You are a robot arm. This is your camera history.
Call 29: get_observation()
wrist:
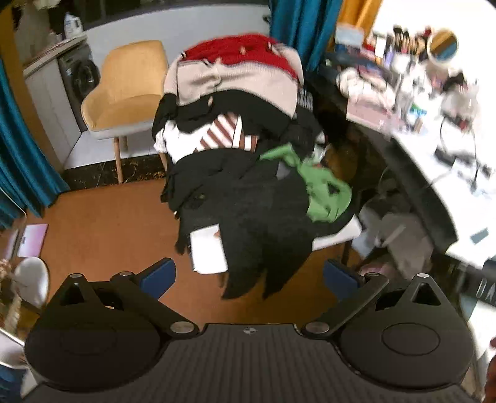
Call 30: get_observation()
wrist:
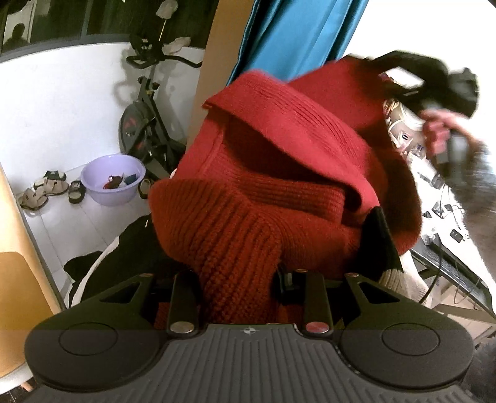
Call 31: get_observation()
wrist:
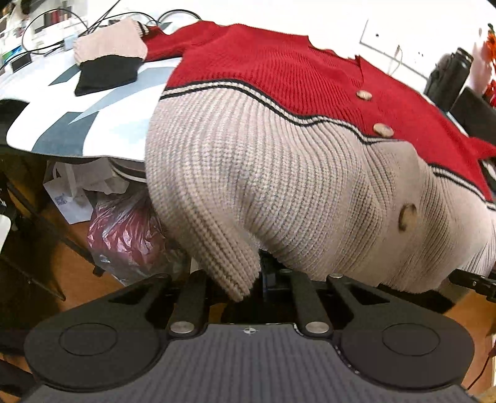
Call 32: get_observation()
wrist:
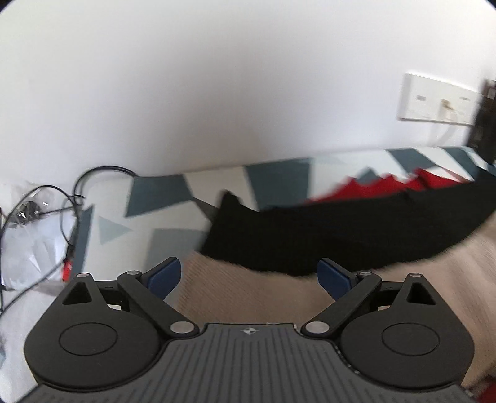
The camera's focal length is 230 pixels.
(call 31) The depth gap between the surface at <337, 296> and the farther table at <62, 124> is 8.5 centimeters.
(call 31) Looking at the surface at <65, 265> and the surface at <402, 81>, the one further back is the surface at <65, 265>.
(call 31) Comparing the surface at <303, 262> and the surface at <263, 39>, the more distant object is the surface at <263, 39>.
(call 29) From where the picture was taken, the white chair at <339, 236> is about 62.3 centimeters away.
